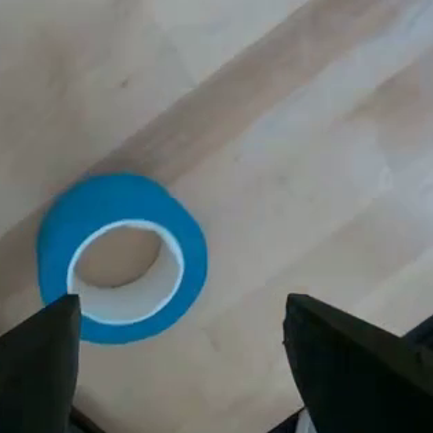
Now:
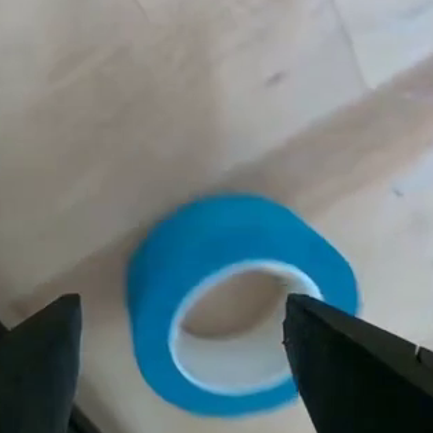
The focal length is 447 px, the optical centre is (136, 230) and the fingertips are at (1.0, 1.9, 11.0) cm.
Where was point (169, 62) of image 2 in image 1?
[42, 78]
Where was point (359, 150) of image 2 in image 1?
[197, 131]
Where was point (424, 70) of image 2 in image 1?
[235, 66]
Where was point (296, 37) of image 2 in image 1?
[134, 51]
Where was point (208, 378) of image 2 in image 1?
[102, 314]
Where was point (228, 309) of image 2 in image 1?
[119, 262]
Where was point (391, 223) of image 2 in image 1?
[233, 182]
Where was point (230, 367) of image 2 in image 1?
[123, 305]
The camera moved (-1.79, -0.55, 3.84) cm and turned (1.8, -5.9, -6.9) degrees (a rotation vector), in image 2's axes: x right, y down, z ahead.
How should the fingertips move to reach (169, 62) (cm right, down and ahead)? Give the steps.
Match in image 1: (42, 78)
Lens distortion: small
Without the rotation = (42, 78) rotated by (-1.8, 5.9, 6.9) degrees = (107, 88)
Parallax in x = 107 − 169 = -62 px
Pixels from centre = 107 − 136 = -29 px
Depth = (focal length × move right − pixels from centre × move ahead) / parallax = (447 × (-1.79) − (-29) × 3.84) / (-62) = (-800.13 − (-111.36)) / (-62) = -688.77 / (-62) = 11.1 cm
Right of the camera = (x − centre x) × depth / focal length = (169 − 136) × 11.1 / 447 = 0.8 cm
Down from the camera = (y − centre y) × depth / focal length = (62 − 230) × 11.1 / 447 = -4.2 cm
From the fingertips = (right, down, depth) − fingertips = (0.8, -4.2, 11.1) − (1.0, 1.9, 11.0) = (-0.2, -6.1, 0.1) cm
Would closing now pinch that exact spot? no
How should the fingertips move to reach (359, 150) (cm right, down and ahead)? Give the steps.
Match in image 1: (197, 131)
Lens distortion: small
Without the rotation = (197, 131) rotated by (-1.8, 5.9, 6.9) degrees = (255, 155)
Parallax in x = 255 − 359 = -104 px
Pixels from centre = 255 − 136 = 119 px
Depth = (focal length × move right − pixels from centre × move ahead) / parallax = (447 × (-1.79) − 119 × 3.84) / (-104) = (-800.13 − 456.96) / (-104) = -1257.09 / (-104) = 12.1 cm
Right of the camera = (x − centre x) × depth / focal length = (359 − 136) × 12.1 / 447 = 6.0 cm
Down from the camera = (y − centre y) × depth / focal length = (150 − 230) × 12.1 / 447 = -2.2 cm
From the fingertips = (right, down, depth) − fingertips = (6.0, -2.2, 12.1) − (1.0, 1.9, 11.0) = (5.0, -4.1, 1.1) cm
Would closing now pinch that exact spot? no
